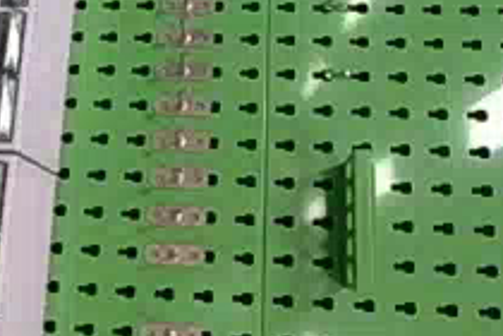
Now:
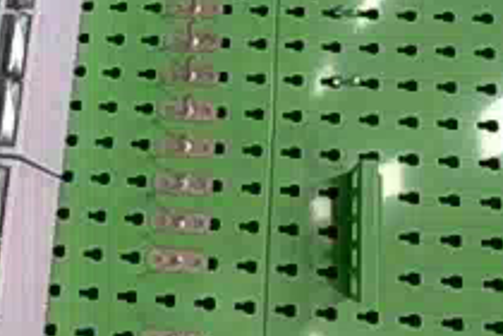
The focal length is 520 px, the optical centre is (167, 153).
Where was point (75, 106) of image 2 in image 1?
[70, 104]
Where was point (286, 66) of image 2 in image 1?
[278, 60]
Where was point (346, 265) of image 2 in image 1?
[341, 254]
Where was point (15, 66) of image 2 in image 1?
[11, 63]
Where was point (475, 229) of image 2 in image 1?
[467, 216]
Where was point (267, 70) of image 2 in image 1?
[259, 65]
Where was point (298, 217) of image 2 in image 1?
[293, 208]
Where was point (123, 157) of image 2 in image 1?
[119, 153]
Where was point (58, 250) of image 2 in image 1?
[56, 247]
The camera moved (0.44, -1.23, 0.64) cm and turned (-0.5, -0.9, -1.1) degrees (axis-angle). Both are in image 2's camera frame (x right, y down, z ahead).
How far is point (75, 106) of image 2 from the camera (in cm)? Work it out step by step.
Match in image 1: (70, 104)
Lens distortion: small
Corrected for the turn = (70, 104) rotated by (0.5, 0.9, 1.1) degrees = (79, 98)
Shift in y = 98 - 106 = -8 px, too small to triangulate
Depth by eye ~ 74.1 cm
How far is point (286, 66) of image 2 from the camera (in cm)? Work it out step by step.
Match in image 1: (278, 60)
Lens distortion: small
Corrected for the turn = (278, 60) rotated by (0.5, 0.9, 1.1) degrees = (289, 57)
Shift in y = 57 - 66 = -9 px, too small to triangulate
Depth by eye ~ 70.3 cm
